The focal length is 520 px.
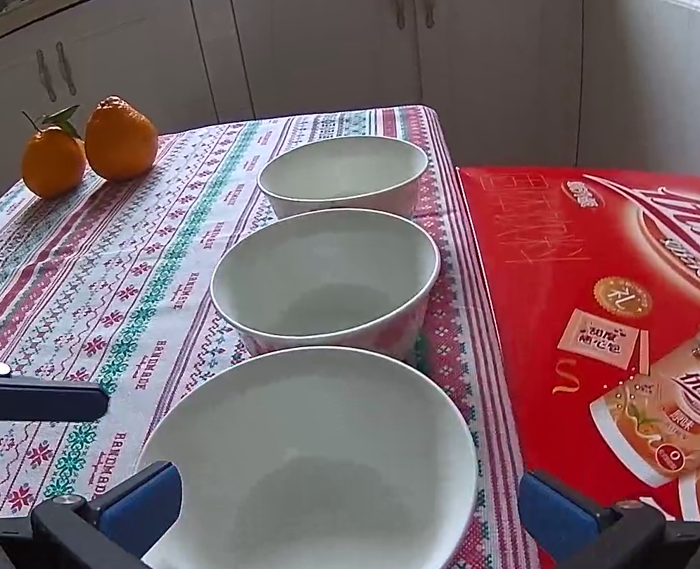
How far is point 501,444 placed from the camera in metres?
0.21

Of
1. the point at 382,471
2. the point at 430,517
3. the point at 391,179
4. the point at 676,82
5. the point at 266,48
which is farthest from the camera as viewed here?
the point at 266,48

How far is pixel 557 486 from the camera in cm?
10.9

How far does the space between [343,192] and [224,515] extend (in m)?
0.27

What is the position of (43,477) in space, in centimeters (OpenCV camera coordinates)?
(-15.9, 9.5, 22.3)

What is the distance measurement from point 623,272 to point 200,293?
0.28 metres

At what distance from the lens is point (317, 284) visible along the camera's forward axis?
29.2 cm

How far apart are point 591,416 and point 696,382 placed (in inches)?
2.89

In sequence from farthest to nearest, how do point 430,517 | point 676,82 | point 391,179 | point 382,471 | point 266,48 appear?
1. point 266,48
2. point 676,82
3. point 391,179
4. point 382,471
5. point 430,517

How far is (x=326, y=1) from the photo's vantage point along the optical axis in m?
1.00

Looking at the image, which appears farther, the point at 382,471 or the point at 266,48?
the point at 266,48

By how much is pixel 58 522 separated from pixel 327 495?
10.6 centimetres

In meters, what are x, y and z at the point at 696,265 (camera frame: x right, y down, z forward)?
(0.251, -0.022, 0.322)

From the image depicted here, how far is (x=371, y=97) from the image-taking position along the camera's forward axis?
1.14m

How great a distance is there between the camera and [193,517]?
15.1cm

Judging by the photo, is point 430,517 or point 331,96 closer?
point 430,517

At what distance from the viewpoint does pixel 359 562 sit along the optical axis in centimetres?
14.6

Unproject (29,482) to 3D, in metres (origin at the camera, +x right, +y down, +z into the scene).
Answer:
(-0.168, 0.097, 0.222)

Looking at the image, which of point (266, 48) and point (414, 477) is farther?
point (266, 48)

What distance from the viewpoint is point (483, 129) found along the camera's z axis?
116.9 cm

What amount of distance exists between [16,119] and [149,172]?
924 millimetres

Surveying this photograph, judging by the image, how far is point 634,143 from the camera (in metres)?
0.88

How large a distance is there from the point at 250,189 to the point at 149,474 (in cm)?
37.7
